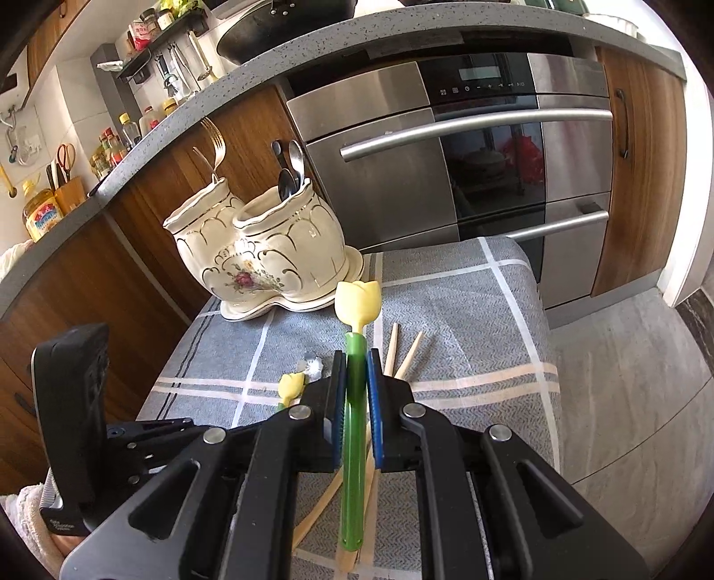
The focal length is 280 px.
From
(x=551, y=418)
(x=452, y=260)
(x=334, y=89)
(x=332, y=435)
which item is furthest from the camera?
(x=334, y=89)

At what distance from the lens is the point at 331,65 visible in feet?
1.155

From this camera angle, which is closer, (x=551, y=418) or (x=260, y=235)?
(x=551, y=418)

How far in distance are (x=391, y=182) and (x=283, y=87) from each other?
23.3cm

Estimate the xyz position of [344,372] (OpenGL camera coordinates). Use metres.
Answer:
(-0.004, -0.032, -0.106)

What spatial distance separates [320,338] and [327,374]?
0.043 m

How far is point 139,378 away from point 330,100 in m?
0.640

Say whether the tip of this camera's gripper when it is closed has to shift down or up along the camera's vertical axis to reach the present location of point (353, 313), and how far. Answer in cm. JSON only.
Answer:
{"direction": "up", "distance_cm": 2.6}

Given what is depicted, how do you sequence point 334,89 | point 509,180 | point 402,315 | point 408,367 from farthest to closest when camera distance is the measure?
1. point 509,180
2. point 334,89
3. point 402,315
4. point 408,367

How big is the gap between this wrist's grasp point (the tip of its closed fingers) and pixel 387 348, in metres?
0.093

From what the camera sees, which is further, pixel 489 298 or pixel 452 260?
pixel 452 260

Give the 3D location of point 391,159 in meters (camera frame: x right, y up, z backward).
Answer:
(0.058, 0.204, -0.386)

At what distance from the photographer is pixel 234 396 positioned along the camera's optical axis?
232mm

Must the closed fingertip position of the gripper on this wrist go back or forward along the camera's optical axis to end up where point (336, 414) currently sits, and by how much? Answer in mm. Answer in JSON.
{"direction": "back", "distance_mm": 47}

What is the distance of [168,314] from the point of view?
1.880 feet

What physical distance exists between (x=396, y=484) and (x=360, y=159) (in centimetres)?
40.8

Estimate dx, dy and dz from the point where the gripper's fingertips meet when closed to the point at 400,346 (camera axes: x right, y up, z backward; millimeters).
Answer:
(36, -7, -86)

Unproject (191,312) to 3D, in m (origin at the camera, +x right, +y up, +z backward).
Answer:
(-0.415, -0.051, -0.617)

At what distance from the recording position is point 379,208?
0.444 m

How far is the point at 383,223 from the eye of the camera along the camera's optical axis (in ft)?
1.517

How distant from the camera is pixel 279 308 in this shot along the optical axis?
309 mm

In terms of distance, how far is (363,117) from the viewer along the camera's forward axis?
1.126 ft

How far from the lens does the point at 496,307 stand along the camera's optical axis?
203 mm

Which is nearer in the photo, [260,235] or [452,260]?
[260,235]

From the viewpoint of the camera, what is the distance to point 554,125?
30.7 cm

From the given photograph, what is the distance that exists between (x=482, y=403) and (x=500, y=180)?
15.62 inches

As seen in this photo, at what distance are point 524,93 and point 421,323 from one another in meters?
0.411
